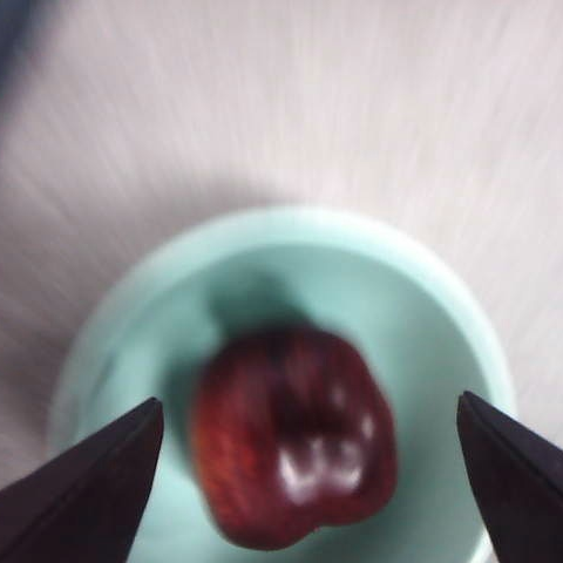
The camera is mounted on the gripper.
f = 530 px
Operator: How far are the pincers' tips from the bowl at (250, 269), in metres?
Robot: 0.075
